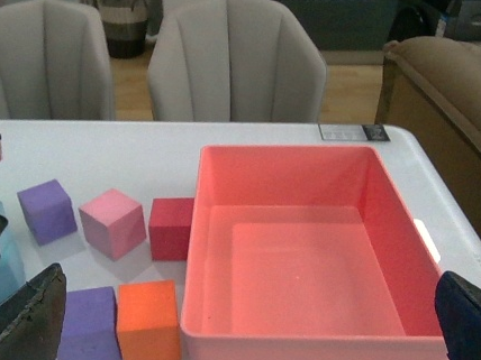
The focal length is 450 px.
The side offset from the fingertips to the purple foam cube at [90, 345] works out to 12.8 cm to the left.
To point straight at the purple foam cube at [90, 345], the robot's hand shifts in its camera picture down.
Ignoring sideways offset, the purple foam cube at [90, 345] is ahead of the fingertips along the gripper's pointing direction by 21.9 cm.
